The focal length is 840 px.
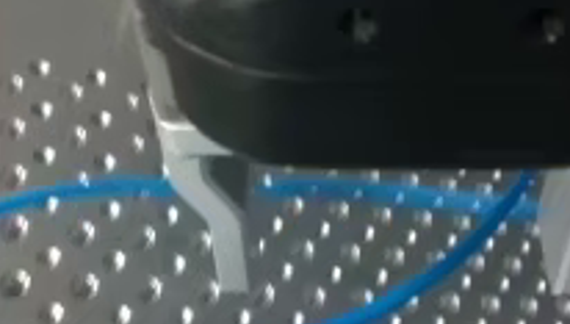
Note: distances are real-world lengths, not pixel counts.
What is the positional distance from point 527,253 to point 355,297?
0.316 feet

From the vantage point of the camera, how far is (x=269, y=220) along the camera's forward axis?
310mm

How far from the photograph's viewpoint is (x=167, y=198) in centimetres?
29.7

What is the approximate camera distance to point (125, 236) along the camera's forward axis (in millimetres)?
281

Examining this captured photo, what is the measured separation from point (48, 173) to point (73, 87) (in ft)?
0.138

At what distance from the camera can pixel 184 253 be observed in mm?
285

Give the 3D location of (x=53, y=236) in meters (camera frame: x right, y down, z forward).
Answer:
(-0.073, 0.024, 0.270)

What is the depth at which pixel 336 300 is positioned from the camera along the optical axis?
299 mm

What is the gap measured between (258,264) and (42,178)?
3.03 inches

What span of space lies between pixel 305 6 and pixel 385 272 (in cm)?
24.8

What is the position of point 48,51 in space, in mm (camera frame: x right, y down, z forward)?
(-86, -40, 320)

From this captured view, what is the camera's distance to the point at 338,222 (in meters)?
0.323

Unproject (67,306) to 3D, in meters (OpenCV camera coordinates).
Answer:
(-0.065, 0.044, 0.257)

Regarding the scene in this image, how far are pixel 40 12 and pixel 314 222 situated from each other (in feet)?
0.427

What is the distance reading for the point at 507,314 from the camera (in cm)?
32.9

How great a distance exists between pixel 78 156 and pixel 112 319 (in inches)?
2.51

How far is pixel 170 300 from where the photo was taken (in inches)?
10.70

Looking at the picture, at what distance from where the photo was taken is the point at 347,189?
33.6 cm
